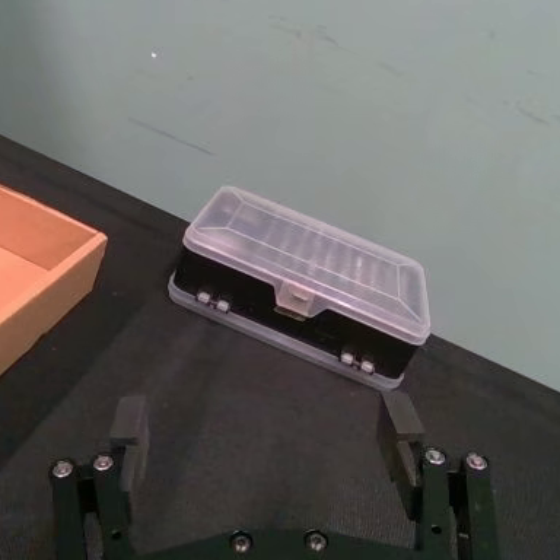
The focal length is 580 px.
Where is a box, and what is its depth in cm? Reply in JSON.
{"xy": [333, 298], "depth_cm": 32.7}
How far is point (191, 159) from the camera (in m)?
0.73
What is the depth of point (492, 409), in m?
0.36
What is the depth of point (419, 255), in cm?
67.2
